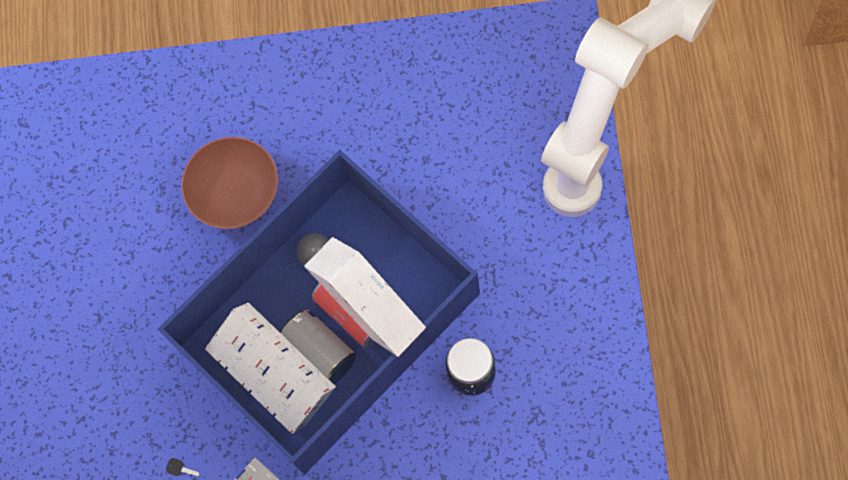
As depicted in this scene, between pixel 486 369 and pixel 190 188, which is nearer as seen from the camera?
pixel 486 369

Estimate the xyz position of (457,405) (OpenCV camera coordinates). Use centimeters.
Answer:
(5.3, 26.0, 229.1)

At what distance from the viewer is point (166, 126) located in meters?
2.47

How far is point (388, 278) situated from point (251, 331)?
252mm

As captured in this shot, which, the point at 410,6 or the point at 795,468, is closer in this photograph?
the point at 795,468

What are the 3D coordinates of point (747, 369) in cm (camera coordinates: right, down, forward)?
(68.6, 27.5, 309.2)

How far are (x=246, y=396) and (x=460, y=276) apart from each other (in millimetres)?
390

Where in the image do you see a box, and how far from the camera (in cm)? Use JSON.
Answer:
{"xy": [365, 296], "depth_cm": 213.7}

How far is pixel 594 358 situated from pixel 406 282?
1.065 ft

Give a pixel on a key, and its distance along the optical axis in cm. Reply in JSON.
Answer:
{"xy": [178, 468], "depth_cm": 228.9}

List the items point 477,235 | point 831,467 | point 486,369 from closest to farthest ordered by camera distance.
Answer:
point 486,369 < point 477,235 < point 831,467

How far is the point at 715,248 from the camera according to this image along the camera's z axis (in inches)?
125.02

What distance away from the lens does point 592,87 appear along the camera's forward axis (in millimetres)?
2079

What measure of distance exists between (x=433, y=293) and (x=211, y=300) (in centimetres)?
35.4

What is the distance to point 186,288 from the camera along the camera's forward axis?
2380 mm

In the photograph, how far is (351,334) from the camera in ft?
7.52

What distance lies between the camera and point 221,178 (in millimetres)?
2429

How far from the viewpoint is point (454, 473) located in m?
2.26

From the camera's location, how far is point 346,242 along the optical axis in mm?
2381
